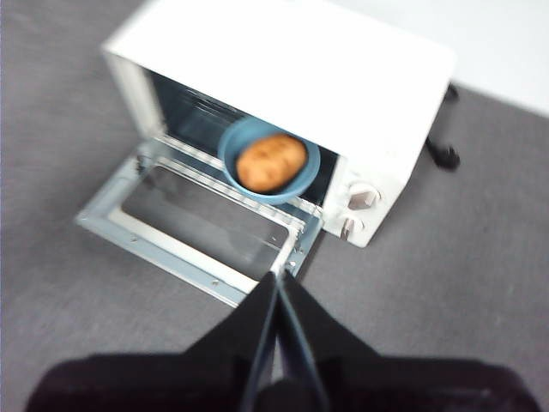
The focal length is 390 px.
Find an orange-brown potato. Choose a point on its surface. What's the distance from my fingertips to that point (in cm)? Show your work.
Where the fingertips would meet: pixel (281, 279), depth ≈ 13.4 cm
Orange-brown potato: pixel (272, 162), depth ≈ 45.7 cm
Forward = object depth - fingertip depth = 45.7 - 13.4 = 32.3 cm
Right of the fingertips ≈ -1.1 cm
Down from the fingertips ≈ -7.6 cm
Distance = √(forward² + right² + down²) = √(32.3² + (-1.1)² + (-7.6)²) = 33.2 cm
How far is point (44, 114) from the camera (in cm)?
64.0
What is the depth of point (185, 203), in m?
0.580
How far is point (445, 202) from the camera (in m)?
0.607
